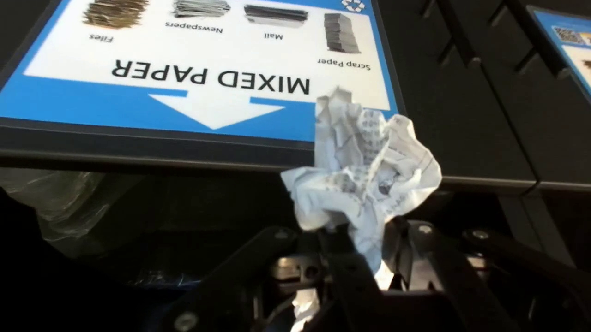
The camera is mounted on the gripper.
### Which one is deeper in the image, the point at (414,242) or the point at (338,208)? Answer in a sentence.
Checking the point at (338,208) against the point at (414,242), the farther from the camera turns out to be the point at (338,208).

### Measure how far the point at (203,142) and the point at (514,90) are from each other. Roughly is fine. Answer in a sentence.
distance from the point at (203,142) to the point at (514,90) is roughly 275 millimeters

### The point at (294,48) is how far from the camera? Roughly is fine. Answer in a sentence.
The point at (294,48) lies at roughly 295 millimeters from the camera.

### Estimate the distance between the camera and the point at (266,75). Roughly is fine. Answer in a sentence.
From the viewpoint of this photo, the point at (266,75) is 271 millimeters away.

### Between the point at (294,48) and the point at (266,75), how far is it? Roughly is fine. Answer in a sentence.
From the point at (266,75) to the point at (294,48) it is 45 millimeters.

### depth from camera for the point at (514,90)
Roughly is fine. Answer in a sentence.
The camera is separated from the point at (514,90) by 306 millimeters.

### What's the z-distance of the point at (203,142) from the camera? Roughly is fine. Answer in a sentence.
The point at (203,142) is at a depth of 228 millimeters.

